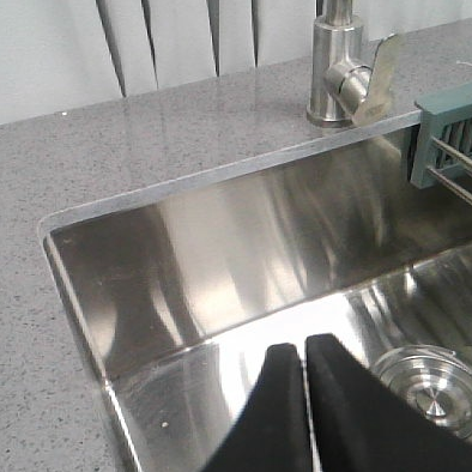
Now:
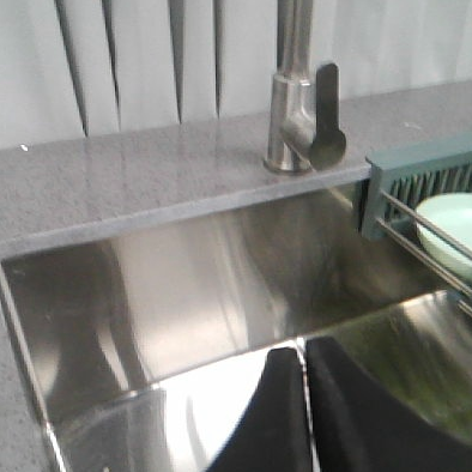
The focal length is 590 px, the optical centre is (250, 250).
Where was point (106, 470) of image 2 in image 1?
[164, 423]
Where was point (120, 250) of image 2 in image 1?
[166, 214]
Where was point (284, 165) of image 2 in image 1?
[328, 117]
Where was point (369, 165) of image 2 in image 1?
[419, 110]
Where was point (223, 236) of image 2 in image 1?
[267, 193]
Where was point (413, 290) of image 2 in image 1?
[467, 235]
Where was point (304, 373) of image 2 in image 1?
on the gripper
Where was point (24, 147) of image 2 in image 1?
[64, 113]
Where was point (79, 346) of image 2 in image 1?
[132, 308]
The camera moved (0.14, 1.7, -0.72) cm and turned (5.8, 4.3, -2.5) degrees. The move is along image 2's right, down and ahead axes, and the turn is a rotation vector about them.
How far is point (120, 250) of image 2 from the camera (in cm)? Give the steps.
Match in image 1: (166, 214)
Lens distortion: small
With the camera's turn undone = (166, 214) rotated by (-5.8, -4.3, 2.5) degrees = (121, 269)
Shift in y = 269 - 250 = 19 px
Pixels from centre = 269 - 250 = 19 px
Depth = (focal length · move down - pixels from centre · move ahead) / shift = (590 · 1.7 - 19 · (-0.72)) / 19 = (1003 - (-13.68)) / 19 = 1016.68 / 19 = 53.5 cm
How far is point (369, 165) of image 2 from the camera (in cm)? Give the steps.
Match in image 1: (419, 110)
Lens distortion: small
With the camera's turn undone = (419, 110) rotated by (-5.8, -4.3, 2.5) degrees = (374, 180)
Shift in y = 180 - 165 = 15 px
Pixels from centre = 180 - 250 = -70 px
Depth = (focal length · move down - pixels from centre · move ahead) / shift = (590 · 1.7 - (-70) · (-0.72)) / 15 = (1003 - 50.4) / 15 = 952.6 / 15 = 63.5 cm
